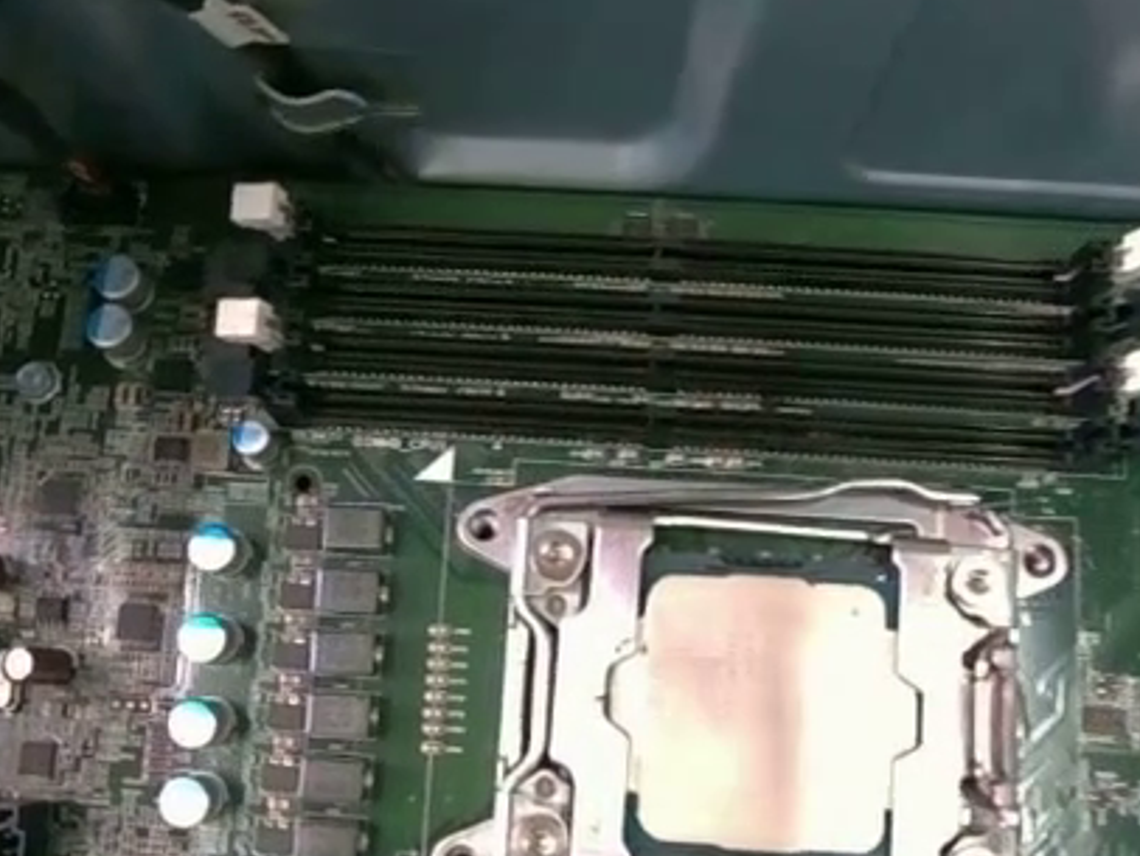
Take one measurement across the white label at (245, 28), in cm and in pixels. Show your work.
True span ≈ 1.1 cm
Opposite edges: (203, 8), (276, 44)
Apparent span = √((276 - 203)² + (44 - 8)²) = 81 px
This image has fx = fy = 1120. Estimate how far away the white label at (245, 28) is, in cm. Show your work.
Depth = focal length × true span / apparent span = 1120 × 1.1 / 81 = 15.2 cm
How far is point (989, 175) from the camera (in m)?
0.19
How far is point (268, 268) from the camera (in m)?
0.18
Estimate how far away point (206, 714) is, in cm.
18.1
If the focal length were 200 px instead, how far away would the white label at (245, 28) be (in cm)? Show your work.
Depth = focal length × true span / apparent span = 200 × 1.1 / 81 = 2.7 cm
